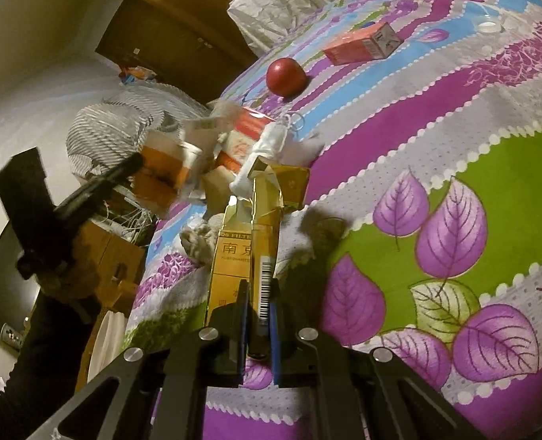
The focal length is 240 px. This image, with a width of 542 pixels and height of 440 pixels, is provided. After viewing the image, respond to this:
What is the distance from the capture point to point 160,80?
2.085 m

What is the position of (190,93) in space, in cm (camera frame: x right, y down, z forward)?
(-84.6, -137.5, 227.9)

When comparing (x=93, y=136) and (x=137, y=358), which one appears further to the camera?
(x=93, y=136)

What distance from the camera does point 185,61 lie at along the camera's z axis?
2.048 meters

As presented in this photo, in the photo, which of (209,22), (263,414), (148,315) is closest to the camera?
(263,414)

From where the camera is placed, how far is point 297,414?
0.097 metres

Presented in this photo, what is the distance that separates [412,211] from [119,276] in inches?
43.60

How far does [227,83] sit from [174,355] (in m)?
2.666

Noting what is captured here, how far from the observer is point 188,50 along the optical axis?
196.2 cm

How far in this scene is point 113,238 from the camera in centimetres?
96.4

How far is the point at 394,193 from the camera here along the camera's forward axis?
5.00 inches

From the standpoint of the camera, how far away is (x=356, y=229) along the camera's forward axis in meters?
0.137

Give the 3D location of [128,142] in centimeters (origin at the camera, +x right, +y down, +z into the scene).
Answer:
(-90.0, -50.3, 131.0)

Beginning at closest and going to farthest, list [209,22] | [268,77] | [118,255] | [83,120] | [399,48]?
1. [399,48]
2. [268,77]
3. [118,255]
4. [83,120]
5. [209,22]

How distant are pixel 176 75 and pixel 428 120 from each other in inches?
107.36

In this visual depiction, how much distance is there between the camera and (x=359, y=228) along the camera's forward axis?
0.445ft

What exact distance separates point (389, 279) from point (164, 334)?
0.257 meters

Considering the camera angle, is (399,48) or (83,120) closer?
(399,48)

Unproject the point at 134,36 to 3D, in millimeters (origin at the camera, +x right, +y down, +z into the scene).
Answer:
(-1407, -1984, 1735)

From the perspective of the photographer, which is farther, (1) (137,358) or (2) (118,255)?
(2) (118,255)

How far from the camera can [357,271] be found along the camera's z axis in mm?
122

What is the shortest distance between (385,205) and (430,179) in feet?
0.102

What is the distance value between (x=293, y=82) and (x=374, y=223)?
0.339 m
